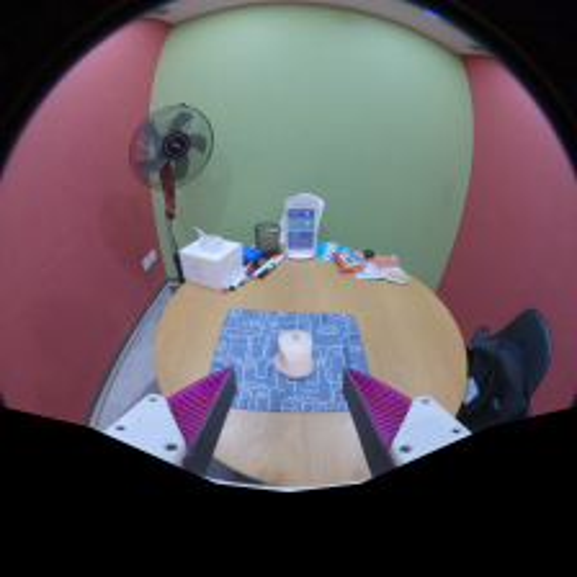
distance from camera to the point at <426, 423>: 7.0 cm
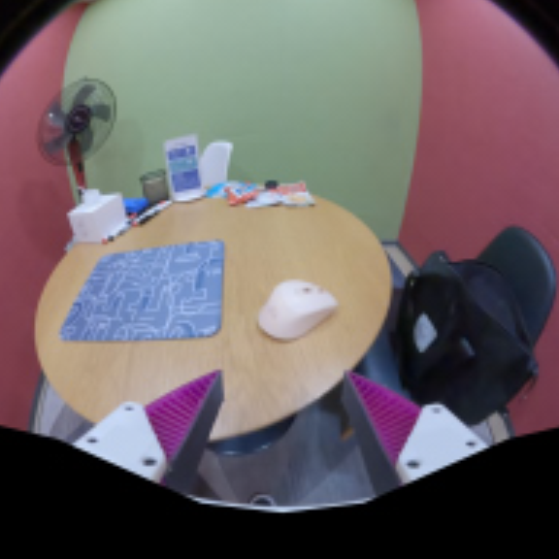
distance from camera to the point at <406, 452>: 6.5 cm
